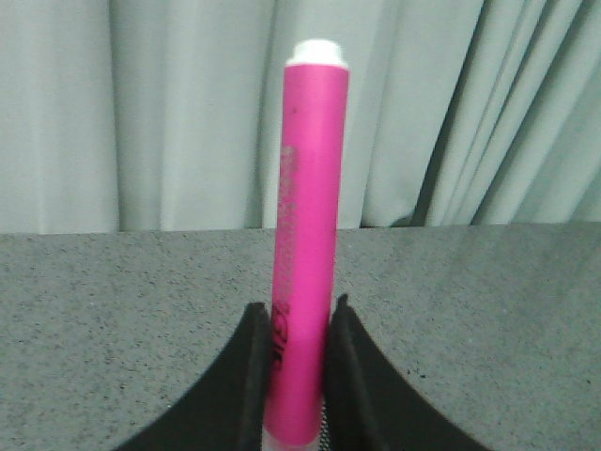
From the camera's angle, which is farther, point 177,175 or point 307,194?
point 177,175

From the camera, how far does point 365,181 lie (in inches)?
21.91

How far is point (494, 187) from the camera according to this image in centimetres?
66.8

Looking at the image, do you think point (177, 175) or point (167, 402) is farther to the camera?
point (177, 175)

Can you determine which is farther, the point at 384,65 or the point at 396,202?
the point at 396,202

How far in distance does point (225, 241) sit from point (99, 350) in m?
0.178

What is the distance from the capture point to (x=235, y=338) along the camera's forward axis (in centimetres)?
9.2

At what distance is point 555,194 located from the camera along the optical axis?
0.705 meters

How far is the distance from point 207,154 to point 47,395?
0.240 m

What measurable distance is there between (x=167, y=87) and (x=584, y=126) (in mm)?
559

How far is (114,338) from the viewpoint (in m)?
0.361

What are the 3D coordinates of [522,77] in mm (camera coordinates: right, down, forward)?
(270, -158, 570)

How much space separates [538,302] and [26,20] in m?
0.563

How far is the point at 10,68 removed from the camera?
361 mm

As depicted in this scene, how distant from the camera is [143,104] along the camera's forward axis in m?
0.434

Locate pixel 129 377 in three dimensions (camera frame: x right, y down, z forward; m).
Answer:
(-0.124, 0.122, 0.335)

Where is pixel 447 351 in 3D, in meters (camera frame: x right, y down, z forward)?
(0.135, 0.134, 0.430)

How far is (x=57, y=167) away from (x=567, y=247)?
0.654 meters

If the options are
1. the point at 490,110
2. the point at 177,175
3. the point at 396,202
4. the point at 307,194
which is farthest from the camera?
the point at 396,202

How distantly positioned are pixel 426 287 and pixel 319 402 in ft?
1.399

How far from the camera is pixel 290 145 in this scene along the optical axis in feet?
0.315

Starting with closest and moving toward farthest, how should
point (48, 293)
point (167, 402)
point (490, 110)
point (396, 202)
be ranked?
point (167, 402), point (48, 293), point (490, 110), point (396, 202)

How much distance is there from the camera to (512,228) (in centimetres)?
67.9
